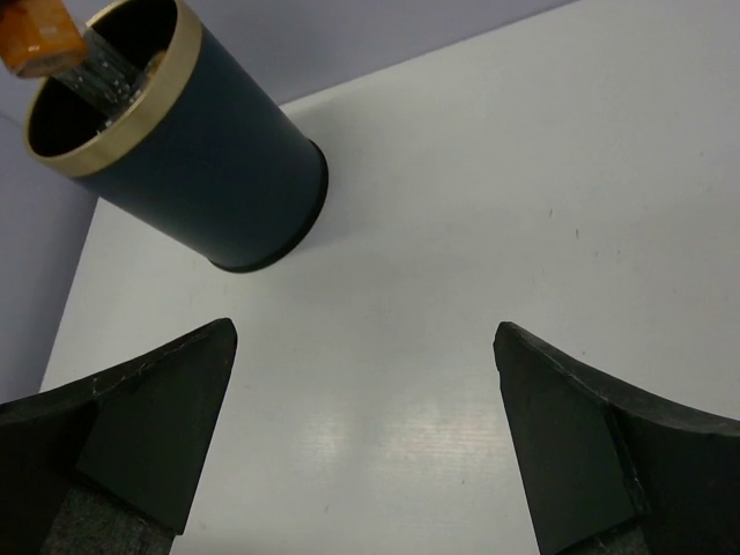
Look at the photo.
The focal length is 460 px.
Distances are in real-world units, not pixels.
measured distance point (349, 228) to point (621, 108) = 33.7 centimeters.
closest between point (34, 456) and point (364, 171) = Point (34, 456).
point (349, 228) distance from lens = 58.1 centimeters.
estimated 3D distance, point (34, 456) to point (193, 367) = 5.4 centimeters.
